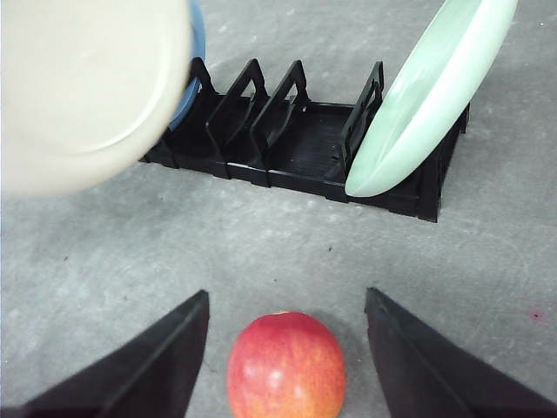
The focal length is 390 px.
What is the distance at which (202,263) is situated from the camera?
38.1 cm

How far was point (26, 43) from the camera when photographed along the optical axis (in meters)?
0.271

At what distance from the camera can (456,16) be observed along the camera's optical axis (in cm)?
29.3

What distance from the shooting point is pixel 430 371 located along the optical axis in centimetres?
7.9

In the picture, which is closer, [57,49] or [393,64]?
[57,49]

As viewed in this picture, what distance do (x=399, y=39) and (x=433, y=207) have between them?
0.274 m

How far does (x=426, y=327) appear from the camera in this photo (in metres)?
0.098

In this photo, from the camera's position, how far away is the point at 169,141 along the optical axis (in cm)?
45.2

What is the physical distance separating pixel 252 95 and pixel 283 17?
22.2 centimetres

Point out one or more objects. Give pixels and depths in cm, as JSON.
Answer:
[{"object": "rack", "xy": [305, 144], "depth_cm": 42.4}, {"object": "white plate", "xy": [88, 83], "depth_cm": 29.0}, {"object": "pomegranate", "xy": [286, 364], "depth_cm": 23.0}, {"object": "mint-green plate", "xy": [431, 91], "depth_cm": 21.5}]

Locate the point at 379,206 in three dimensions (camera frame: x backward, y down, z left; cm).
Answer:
(-35.6, -0.1, -8.5)

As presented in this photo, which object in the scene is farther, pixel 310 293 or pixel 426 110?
pixel 310 293

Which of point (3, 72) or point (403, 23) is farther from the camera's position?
point (403, 23)

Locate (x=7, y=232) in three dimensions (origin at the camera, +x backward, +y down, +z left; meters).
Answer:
(-0.498, 0.030, 0.352)

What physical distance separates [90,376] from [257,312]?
0.264 metres

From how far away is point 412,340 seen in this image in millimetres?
91

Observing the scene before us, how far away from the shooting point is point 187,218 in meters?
0.422
